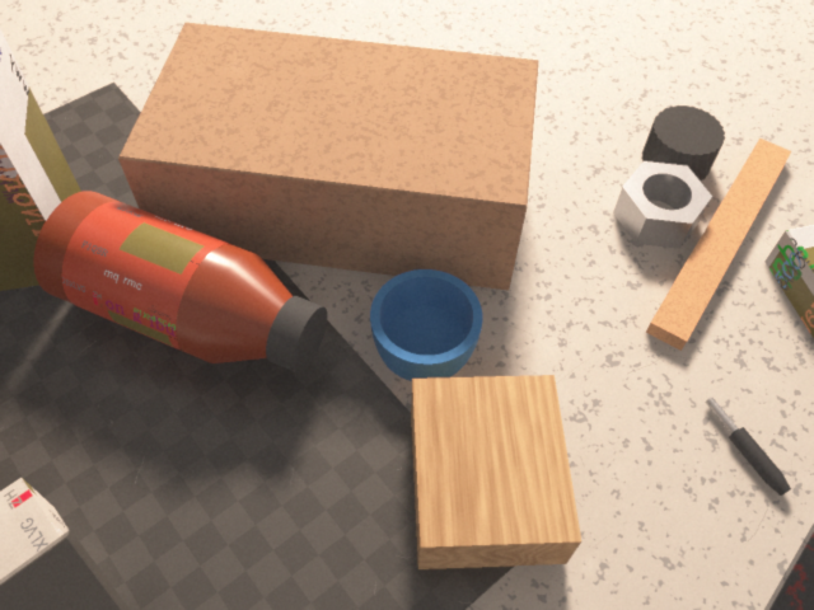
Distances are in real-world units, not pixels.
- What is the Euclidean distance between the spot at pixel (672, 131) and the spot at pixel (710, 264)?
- 0.08 m
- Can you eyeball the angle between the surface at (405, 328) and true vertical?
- 90 degrees
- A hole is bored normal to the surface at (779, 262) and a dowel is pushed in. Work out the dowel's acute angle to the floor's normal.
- 90 degrees
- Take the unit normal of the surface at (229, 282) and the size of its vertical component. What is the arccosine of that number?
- 27 degrees
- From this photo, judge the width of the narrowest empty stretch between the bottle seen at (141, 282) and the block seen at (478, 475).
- 0.05 m
